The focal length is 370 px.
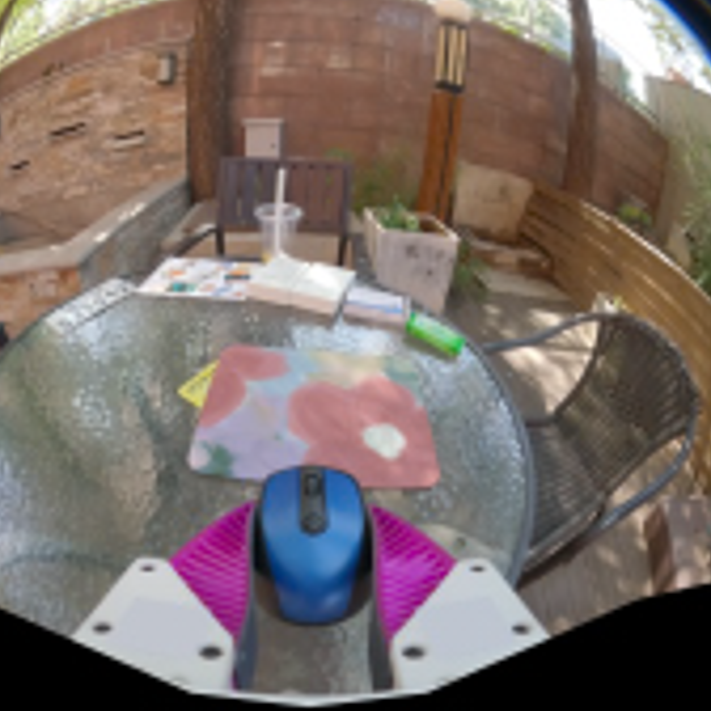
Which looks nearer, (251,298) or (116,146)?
(251,298)

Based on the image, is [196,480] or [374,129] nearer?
[196,480]

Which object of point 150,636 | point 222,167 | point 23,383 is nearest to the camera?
point 150,636

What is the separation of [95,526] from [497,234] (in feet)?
12.85

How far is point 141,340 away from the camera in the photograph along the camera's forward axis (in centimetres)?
46.5

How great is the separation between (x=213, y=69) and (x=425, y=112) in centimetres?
189.2

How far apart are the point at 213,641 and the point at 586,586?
142.0 centimetres

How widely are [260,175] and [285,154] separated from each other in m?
2.19

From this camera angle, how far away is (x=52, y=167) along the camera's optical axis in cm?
232.0

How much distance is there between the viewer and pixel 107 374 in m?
0.40

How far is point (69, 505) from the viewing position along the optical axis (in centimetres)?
25.4

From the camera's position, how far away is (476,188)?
3.19 meters

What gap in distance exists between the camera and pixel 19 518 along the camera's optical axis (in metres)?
0.22

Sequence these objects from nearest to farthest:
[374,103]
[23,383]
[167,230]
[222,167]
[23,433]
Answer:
[23,433] → [23,383] → [222,167] → [167,230] → [374,103]

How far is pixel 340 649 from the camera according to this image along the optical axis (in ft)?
0.70

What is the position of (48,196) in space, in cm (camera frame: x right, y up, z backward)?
(-301.3, 168.9, -248.3)

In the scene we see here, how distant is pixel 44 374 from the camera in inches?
14.91

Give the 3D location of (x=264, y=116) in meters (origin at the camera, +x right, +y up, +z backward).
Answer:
(-0.735, 2.153, -2.731)

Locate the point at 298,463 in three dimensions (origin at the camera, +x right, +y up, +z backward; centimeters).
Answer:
(-5.4, -10.5, -34.9)

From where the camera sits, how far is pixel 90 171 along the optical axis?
8.140 ft

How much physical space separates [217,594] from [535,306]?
286.2cm

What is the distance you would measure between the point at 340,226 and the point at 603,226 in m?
2.31

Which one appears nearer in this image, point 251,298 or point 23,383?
point 23,383
